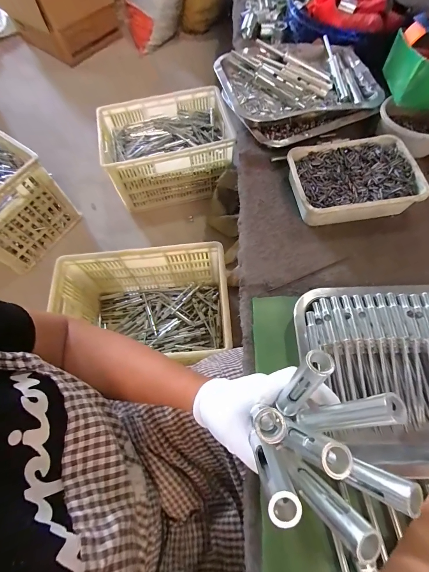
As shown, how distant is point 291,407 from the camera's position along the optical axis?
0.23 metres

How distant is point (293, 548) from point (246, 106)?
1.926ft

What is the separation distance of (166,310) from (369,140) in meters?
0.71

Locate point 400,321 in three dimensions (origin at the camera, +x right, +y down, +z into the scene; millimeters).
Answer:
(205, 39, 299)

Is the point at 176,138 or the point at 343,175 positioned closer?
the point at 343,175

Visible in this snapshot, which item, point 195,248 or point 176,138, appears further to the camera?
point 176,138

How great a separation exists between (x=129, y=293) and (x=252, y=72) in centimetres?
73.1

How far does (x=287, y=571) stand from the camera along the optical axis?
0.828 feet

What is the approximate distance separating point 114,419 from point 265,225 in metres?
0.32

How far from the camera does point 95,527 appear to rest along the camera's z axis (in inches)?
7.52

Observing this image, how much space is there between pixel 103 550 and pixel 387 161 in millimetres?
537

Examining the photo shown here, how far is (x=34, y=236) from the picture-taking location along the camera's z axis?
966 millimetres

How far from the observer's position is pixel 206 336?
89.3cm

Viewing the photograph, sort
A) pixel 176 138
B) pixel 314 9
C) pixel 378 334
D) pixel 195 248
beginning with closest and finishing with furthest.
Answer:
pixel 378 334
pixel 314 9
pixel 195 248
pixel 176 138

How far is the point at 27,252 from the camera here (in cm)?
98.3

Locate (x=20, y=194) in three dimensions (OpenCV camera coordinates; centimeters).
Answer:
(-62.1, -29.2, 87.0)

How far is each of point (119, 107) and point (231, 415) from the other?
112.0 centimetres

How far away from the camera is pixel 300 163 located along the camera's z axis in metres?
0.42

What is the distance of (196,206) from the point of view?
108.8 cm

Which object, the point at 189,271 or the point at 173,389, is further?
the point at 189,271

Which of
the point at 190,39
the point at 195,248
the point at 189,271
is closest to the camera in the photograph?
the point at 195,248

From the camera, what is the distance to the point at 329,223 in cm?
40.7

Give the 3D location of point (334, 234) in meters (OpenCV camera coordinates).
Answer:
(0.180, -0.077, 0.406)
